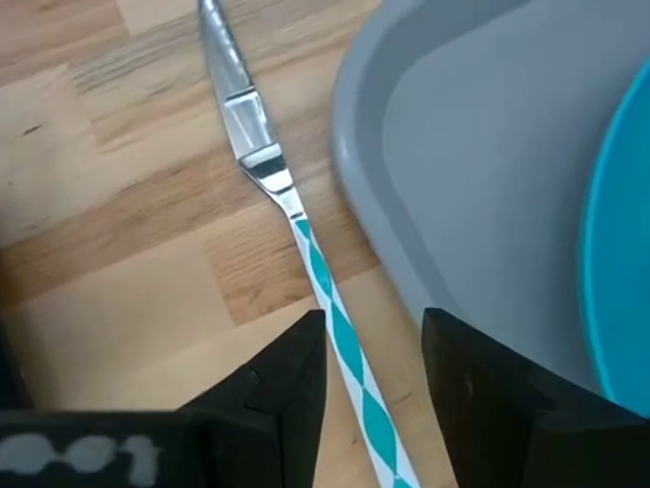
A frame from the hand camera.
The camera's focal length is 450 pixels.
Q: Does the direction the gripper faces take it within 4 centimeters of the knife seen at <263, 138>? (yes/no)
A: no
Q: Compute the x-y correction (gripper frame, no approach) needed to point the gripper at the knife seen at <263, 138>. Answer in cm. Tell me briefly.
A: Go 4.3 centimeters to the left and 3.6 centimeters up.
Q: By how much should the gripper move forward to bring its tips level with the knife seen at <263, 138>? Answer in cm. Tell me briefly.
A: Something like 9.6 centimeters.
